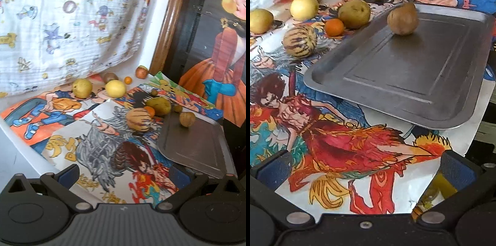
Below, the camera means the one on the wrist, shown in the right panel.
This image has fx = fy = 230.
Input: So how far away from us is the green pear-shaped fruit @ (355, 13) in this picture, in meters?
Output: 0.36 meters
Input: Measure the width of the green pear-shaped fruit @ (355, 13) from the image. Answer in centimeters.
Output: 5 centimeters
